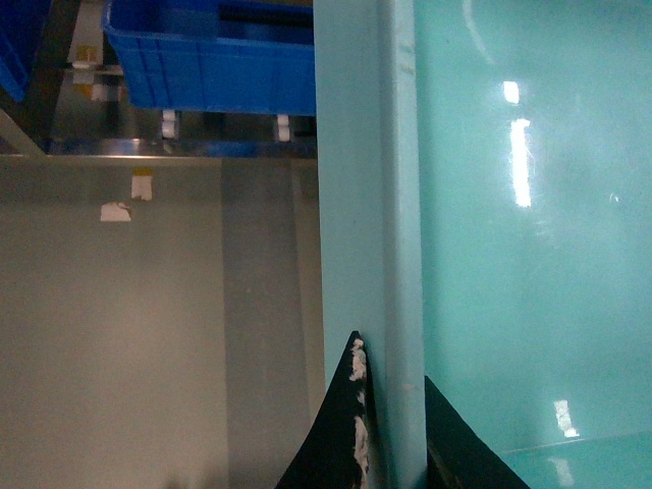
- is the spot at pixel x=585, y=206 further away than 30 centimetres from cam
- No
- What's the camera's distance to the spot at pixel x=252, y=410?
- About 89.6 centimetres
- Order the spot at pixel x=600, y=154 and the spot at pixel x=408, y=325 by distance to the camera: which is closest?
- The spot at pixel x=408, y=325
